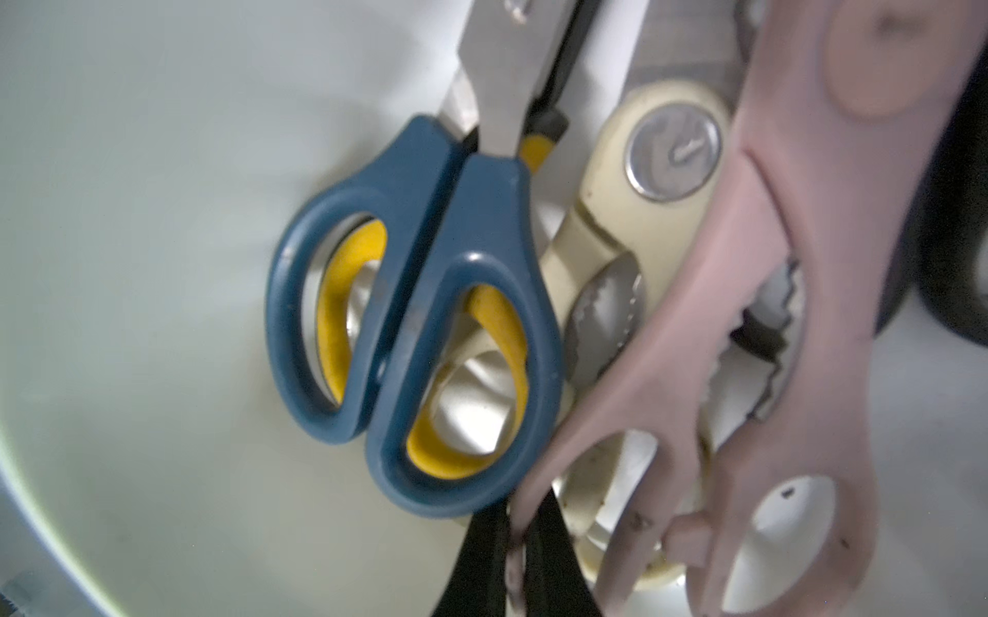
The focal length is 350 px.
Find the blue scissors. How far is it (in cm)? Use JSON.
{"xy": [434, 176], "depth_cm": 7.2}
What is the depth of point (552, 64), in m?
0.069
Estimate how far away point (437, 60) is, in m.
0.075
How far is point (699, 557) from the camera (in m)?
0.082
